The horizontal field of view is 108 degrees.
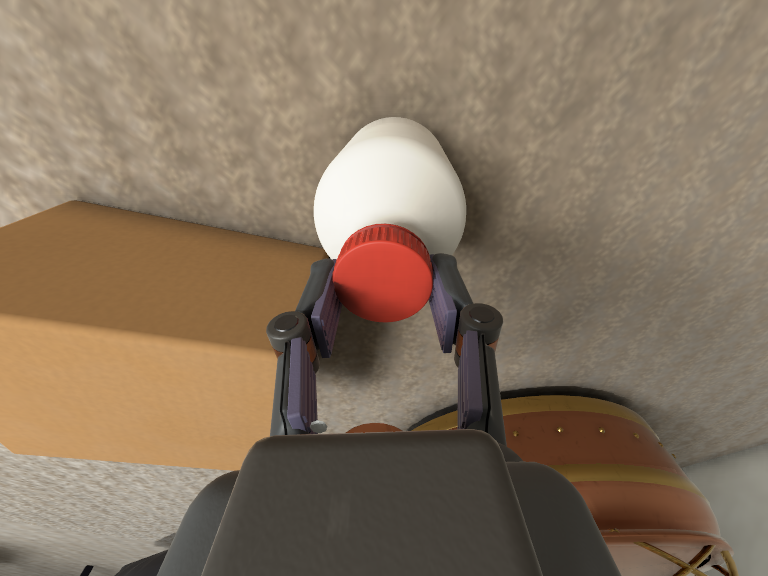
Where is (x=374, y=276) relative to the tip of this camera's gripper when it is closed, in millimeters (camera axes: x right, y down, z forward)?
(-4, -7, -13)

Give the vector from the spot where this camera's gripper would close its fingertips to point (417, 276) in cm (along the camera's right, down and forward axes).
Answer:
(1.4, -0.7, -1.4)

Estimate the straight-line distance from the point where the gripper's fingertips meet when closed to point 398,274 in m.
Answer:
0.02

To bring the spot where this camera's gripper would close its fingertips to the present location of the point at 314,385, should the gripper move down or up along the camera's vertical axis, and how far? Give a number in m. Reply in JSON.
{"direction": "down", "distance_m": 0.034}

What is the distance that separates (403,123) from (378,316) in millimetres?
151

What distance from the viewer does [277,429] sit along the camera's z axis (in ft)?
0.25

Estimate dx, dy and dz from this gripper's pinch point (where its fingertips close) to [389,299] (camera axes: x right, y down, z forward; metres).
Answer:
(0.002, 0.004, -0.005)

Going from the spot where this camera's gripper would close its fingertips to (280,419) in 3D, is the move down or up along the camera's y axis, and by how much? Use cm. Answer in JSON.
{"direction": "down", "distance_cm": 3.5}

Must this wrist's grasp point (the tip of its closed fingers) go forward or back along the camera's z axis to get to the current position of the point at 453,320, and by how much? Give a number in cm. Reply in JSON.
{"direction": "back", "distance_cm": 2.9}

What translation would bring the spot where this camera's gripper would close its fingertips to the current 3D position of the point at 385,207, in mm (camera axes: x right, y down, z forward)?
(1, -43, 5)

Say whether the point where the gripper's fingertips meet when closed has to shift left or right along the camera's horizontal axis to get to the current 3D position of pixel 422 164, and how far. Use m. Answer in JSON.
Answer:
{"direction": "right", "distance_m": 0.020}

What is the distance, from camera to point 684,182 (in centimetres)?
28.0

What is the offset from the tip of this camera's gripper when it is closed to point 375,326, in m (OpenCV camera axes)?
(-0.012, 0.052, 0.257)

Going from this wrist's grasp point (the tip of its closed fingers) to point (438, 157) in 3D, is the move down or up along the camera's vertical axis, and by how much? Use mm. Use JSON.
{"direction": "up", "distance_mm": 75}

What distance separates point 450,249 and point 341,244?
0.225 ft

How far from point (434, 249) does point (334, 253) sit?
62 millimetres

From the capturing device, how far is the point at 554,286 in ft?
1.17

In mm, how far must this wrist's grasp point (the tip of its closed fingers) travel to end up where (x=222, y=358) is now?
129

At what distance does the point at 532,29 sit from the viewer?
21.1 centimetres

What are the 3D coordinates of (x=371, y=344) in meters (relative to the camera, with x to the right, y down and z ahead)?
(-0.019, 0.084, 0.416)
